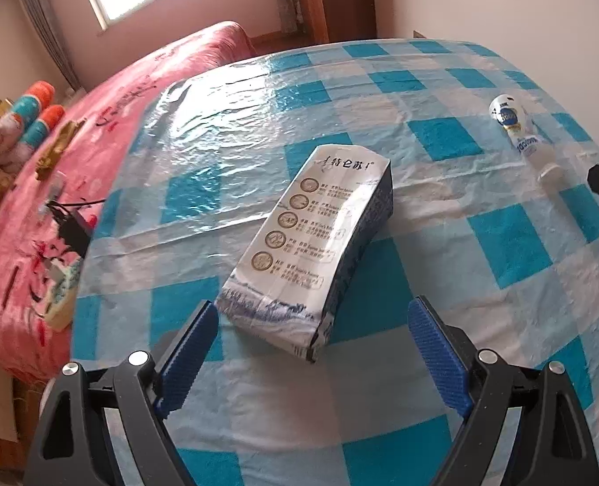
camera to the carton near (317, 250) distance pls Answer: 13.6 cm
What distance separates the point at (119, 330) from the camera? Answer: 16.0 cm
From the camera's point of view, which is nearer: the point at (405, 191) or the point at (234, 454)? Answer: the point at (234, 454)
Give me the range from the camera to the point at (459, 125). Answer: 20.5 cm
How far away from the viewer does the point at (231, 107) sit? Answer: 27.7 cm
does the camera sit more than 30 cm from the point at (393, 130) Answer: no
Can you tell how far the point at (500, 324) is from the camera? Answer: 12.0 cm
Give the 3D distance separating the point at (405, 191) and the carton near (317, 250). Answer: 8.7 cm
